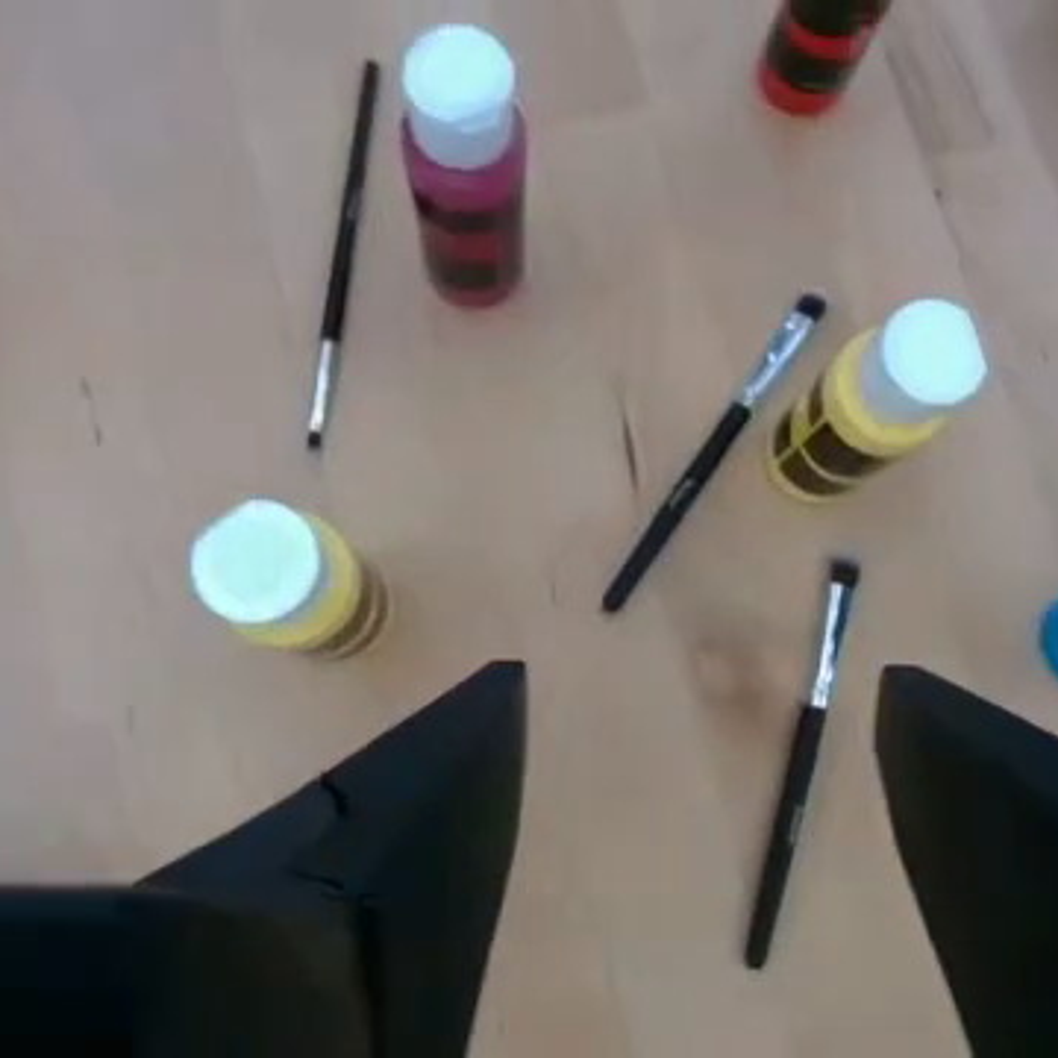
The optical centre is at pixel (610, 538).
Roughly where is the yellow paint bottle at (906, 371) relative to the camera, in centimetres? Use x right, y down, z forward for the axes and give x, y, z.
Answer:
(7.1, -4.0, 22.9)
